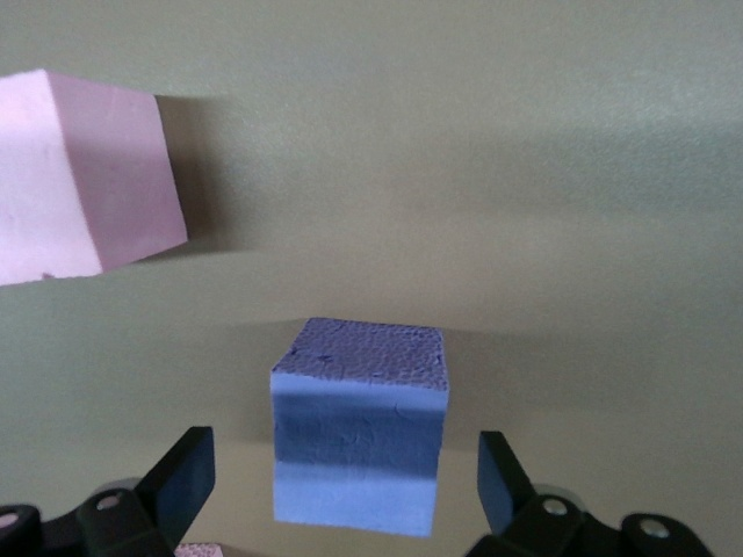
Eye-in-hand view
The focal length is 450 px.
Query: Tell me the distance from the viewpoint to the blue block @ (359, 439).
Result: Along the camera's viewing axis, the blue block @ (359, 439) is 6.1 in out.
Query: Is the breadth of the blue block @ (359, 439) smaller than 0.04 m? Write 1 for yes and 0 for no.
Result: 0
